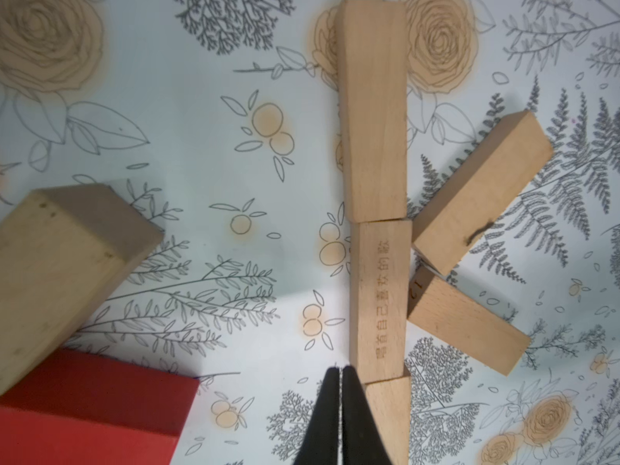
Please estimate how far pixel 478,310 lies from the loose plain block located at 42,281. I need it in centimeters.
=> 17.0
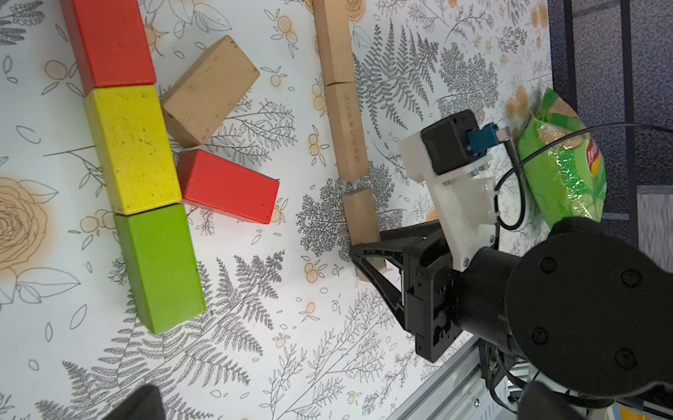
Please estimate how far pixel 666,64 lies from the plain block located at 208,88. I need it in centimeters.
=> 73.4
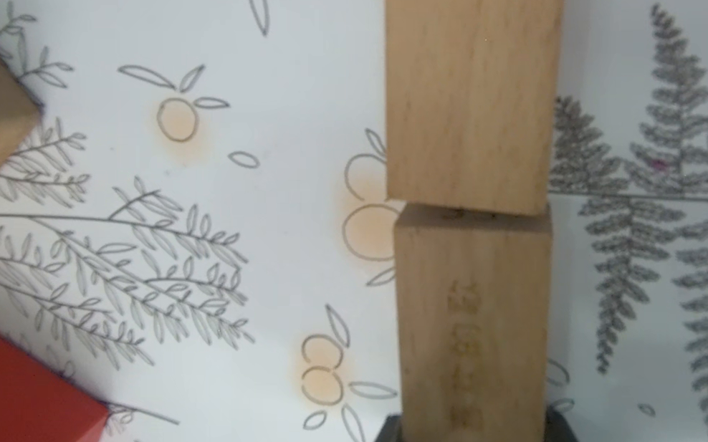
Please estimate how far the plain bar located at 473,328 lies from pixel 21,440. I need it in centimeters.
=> 10.4
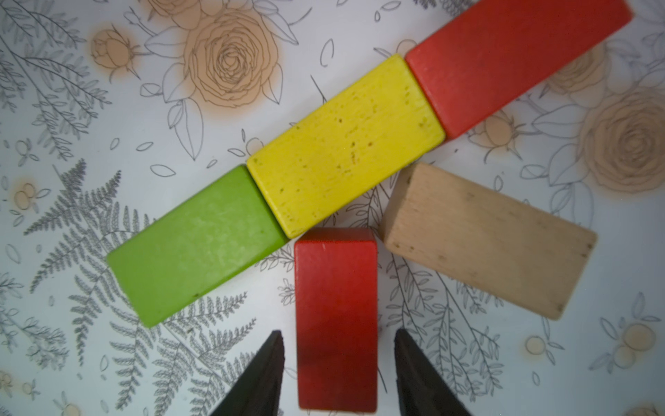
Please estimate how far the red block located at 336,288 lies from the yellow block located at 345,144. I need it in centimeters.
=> 4.6
